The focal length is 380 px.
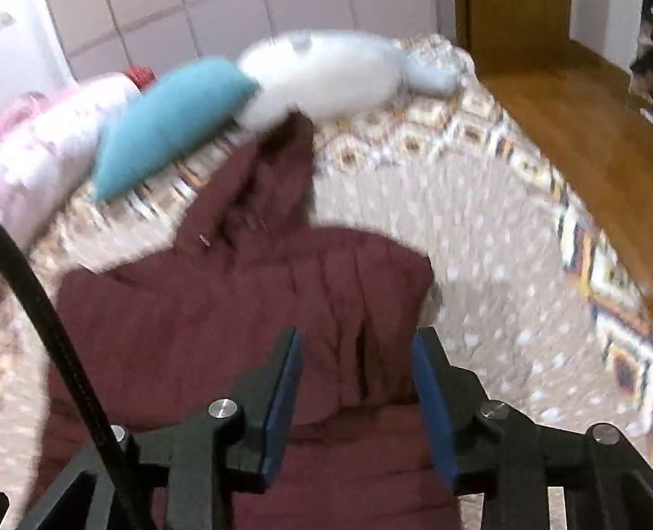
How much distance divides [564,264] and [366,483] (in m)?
0.350

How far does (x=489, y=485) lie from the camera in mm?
63

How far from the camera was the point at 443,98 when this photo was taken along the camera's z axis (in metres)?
0.759

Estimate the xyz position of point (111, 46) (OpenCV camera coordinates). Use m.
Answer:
(-1.242, -1.184, 1.627)

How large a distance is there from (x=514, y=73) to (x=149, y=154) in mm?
2256

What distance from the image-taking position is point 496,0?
1950 mm

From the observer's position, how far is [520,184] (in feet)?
1.716

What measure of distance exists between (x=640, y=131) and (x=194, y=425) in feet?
7.306

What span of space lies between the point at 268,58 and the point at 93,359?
0.660 metres

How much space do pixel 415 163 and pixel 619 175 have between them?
1257 millimetres

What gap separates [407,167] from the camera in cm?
60.3

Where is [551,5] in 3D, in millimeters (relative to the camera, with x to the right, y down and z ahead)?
(1610, -1874, 1921)

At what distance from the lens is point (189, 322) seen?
1.464ft

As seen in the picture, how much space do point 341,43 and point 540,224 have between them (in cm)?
54.1

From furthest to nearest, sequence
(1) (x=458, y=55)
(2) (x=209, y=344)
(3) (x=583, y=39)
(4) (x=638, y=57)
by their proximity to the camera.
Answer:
(3) (x=583, y=39)
(4) (x=638, y=57)
(1) (x=458, y=55)
(2) (x=209, y=344)

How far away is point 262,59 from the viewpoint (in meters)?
0.721

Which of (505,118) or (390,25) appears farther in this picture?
(390,25)

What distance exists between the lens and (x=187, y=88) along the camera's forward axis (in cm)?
69.7

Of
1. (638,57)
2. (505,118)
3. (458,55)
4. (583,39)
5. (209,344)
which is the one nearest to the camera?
(209,344)

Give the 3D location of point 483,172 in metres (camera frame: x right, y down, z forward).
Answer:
(0.250, -0.147, 0.559)

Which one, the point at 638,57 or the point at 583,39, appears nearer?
the point at 638,57

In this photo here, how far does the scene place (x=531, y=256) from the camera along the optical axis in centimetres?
43.2

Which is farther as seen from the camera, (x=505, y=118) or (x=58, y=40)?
(x=58, y=40)
